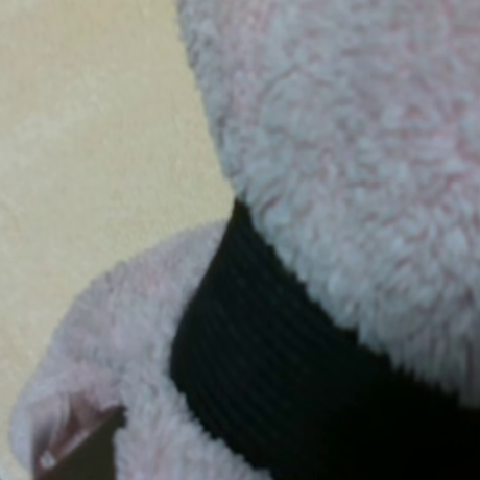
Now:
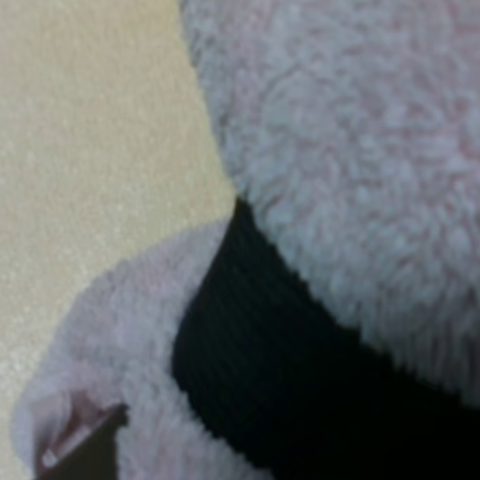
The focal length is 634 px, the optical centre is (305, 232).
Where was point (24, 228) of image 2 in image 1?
[177, 218]
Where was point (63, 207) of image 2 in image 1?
[208, 200]
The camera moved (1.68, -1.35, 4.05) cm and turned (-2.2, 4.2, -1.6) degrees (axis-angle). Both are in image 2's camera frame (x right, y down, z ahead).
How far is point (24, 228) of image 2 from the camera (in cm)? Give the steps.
In image 1: (177, 218)
Lens distortion: small
Without the rotation = (177, 218) rotated by (2.2, -4.2, 1.6) degrees = (128, 189)
Disparity in x = 128 - 24 = 104 px
Pixels from centre = 128 - 305 = -177 px
Depth = (focal length × move right - pixels from centre × move ahead) / disparity = (634 × 1.68 - (-177) × 4.05) / 104 = (1065.12 - (-716.85)) / 104 = 1781.97 / 104 = 17.1 cm
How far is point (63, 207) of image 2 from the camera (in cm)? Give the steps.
In image 1: (208, 200)
Lens distortion: small
Without the rotation = (208, 200) rotated by (2.2, -4.2, 1.6) degrees = (161, 172)
Disparity in x = 161 - 63 = 98 px
Pixels from centre = 161 - 305 = -144 px
Depth = (focal length × move right - pixels from centre × move ahead) / disparity = (634 × 1.68 - (-144) × 4.05) / 98 = (1065.12 - (-583.2)) / 98 = 1648.32 / 98 = 16.8 cm
